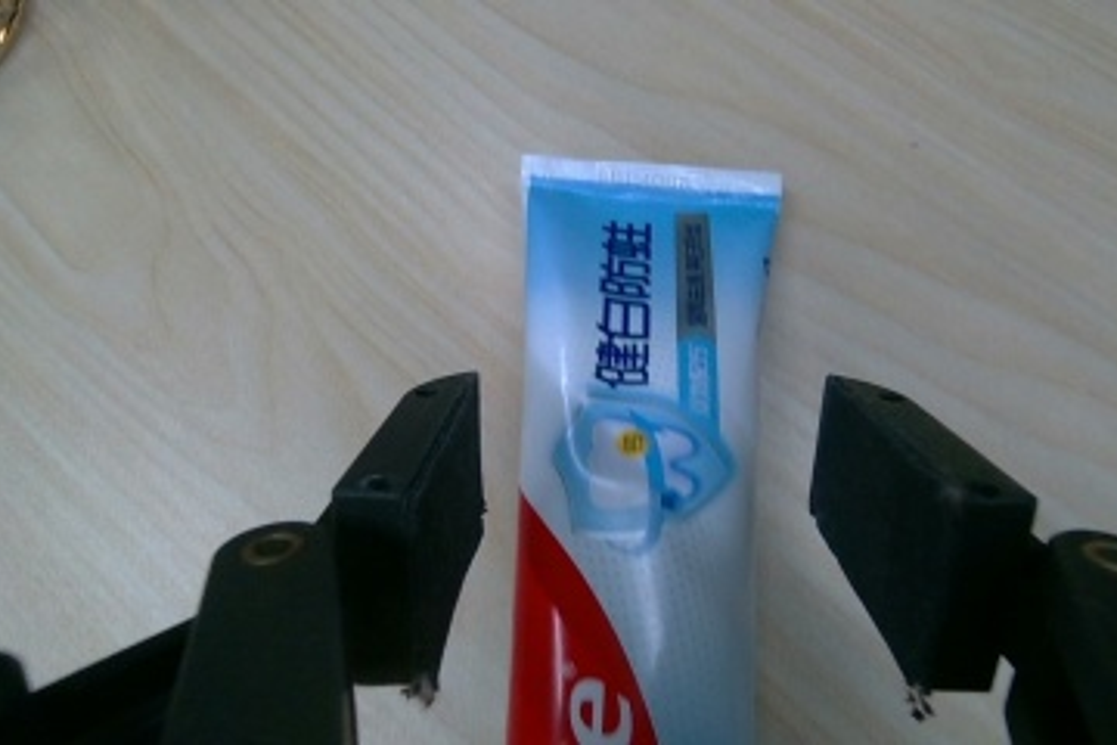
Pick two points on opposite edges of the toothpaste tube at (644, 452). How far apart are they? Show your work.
Real size ~ 4.2 cm
Opposite edges: (522, 450), (752, 455)
Size in pixels = sqrt((752 - 522)**2 + (455 - 450)**2) = 230 px
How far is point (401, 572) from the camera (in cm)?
6.8
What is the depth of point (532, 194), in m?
0.150
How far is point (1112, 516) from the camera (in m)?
0.135
